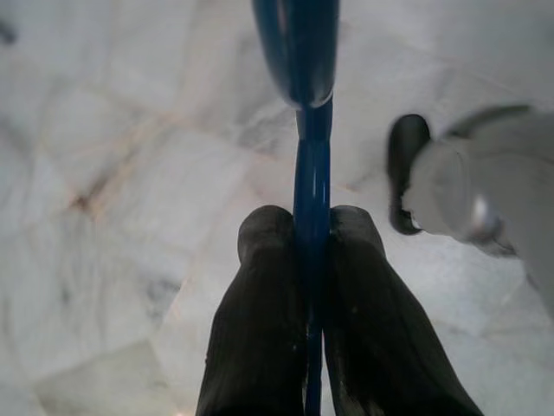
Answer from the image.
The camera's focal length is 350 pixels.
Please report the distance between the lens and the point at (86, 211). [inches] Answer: I'd estimate 27.4in.
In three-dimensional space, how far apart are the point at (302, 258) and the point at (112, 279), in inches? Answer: Roughly 28.6in.
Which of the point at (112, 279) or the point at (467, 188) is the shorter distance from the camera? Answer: I'd say the point at (467, 188).
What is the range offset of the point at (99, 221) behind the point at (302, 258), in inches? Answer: Roughly 24.2in.
